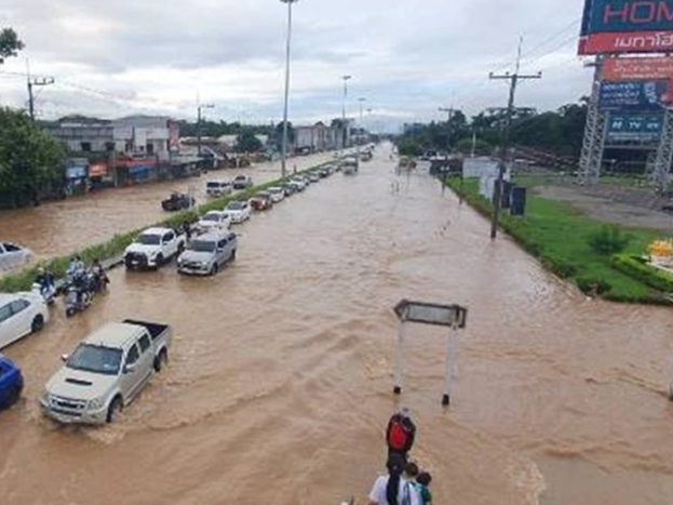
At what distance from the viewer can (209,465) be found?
426 inches

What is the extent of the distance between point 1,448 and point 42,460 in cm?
96

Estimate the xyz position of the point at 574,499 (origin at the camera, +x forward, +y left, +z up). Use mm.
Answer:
(10667, -3922, -4083)

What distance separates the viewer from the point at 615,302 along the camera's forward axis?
23999mm

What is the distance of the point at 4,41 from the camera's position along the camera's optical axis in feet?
134

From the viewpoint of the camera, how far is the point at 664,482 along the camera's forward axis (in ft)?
37.6

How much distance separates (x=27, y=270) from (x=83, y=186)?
32.3 m

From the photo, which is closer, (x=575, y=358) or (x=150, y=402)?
(x=150, y=402)

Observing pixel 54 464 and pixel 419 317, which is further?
pixel 419 317

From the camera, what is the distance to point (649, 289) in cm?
2517

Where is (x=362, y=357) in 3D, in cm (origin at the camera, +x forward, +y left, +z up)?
(1679, -67, -278)

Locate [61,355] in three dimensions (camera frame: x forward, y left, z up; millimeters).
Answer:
(15615, 6976, -2599)

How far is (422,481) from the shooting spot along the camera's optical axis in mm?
7432

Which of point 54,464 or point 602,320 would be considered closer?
point 54,464

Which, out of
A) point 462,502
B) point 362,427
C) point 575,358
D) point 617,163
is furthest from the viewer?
point 617,163

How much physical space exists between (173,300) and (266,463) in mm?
11390

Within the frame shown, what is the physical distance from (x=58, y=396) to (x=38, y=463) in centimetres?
134

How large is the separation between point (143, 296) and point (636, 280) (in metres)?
19.6

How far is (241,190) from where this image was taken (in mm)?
58711

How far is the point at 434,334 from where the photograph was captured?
1865 cm

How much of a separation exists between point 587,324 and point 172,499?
51.9 feet

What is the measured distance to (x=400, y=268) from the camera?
2900 centimetres

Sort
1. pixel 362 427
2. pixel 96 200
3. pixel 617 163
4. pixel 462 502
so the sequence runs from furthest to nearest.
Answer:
pixel 617 163 → pixel 96 200 → pixel 362 427 → pixel 462 502
